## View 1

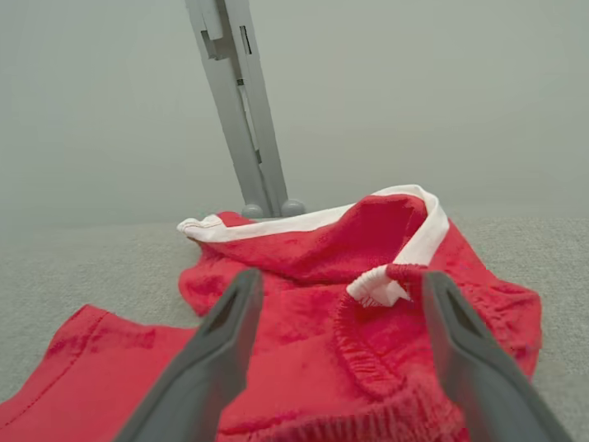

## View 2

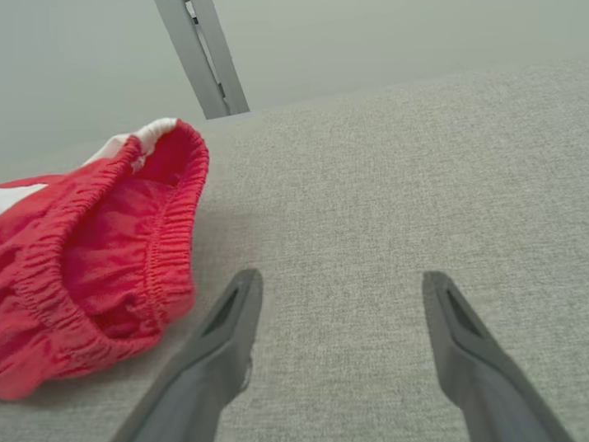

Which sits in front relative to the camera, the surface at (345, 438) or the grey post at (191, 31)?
surface at (345, 438)
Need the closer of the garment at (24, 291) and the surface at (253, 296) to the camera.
surface at (253, 296)
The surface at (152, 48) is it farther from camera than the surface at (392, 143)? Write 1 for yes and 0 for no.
1
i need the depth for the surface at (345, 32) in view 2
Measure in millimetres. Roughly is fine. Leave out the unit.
603
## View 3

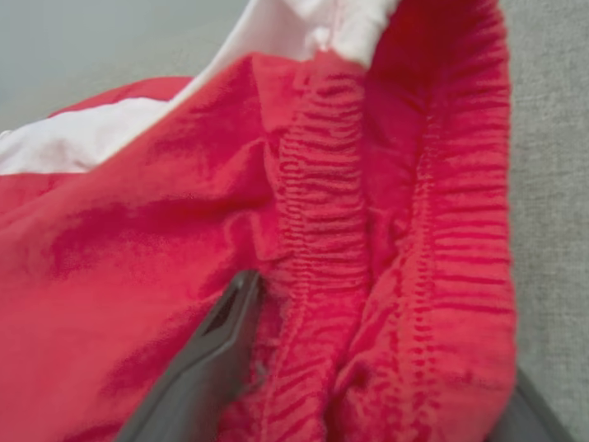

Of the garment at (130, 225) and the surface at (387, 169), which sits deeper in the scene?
garment at (130, 225)
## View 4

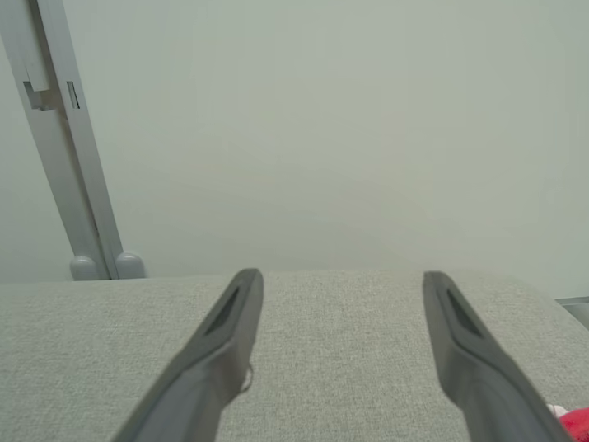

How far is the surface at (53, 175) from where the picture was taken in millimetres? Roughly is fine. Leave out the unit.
618
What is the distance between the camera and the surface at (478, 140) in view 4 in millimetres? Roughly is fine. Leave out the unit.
627
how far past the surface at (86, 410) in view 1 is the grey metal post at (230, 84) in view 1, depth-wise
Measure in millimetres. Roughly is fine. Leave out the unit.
404
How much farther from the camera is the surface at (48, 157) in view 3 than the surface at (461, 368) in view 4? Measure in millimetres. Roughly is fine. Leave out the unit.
95
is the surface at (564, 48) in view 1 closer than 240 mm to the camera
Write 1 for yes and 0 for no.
0
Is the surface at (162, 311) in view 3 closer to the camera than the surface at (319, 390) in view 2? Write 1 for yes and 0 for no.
1
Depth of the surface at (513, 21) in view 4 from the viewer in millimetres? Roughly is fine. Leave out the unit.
557
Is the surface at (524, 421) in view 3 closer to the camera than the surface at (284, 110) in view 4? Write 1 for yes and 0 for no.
1
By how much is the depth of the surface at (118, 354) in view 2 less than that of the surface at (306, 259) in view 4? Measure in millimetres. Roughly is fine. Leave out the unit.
540
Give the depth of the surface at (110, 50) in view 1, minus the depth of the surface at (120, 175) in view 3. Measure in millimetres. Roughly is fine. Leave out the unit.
489
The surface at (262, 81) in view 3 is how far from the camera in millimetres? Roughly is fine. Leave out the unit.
104
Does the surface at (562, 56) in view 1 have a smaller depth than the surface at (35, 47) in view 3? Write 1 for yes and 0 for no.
1
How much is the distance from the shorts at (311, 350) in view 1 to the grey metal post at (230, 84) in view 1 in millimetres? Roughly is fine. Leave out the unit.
496
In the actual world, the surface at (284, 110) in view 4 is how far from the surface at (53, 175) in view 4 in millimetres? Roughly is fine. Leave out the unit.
347
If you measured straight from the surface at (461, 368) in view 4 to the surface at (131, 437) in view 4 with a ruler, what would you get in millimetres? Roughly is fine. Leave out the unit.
60
